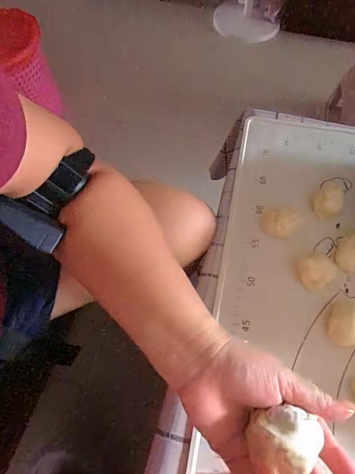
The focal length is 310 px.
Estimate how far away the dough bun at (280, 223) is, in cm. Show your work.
Opposite edges: (259, 222), (301, 222)
Actual span ~ 5.4 cm
Apparent span = 301 - 259 = 42 px
Distance = focal length * actual span / apparent span = 310 * 5.4 / 42 = 39.9 cm
